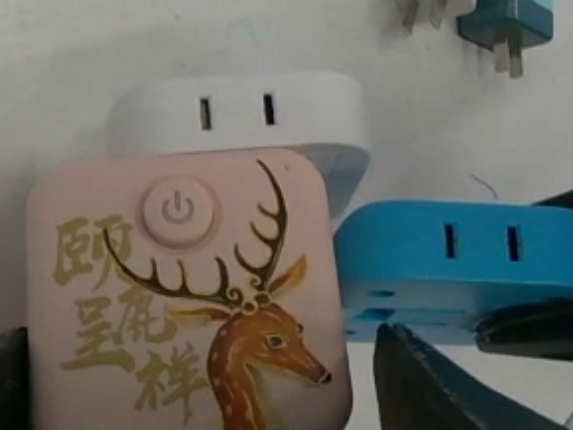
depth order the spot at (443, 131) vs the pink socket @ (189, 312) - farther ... the spot at (443, 131)
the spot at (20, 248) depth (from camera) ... 18.0 cm
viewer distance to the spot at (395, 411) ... 12.7 cm
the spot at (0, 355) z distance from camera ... 12.5 cm
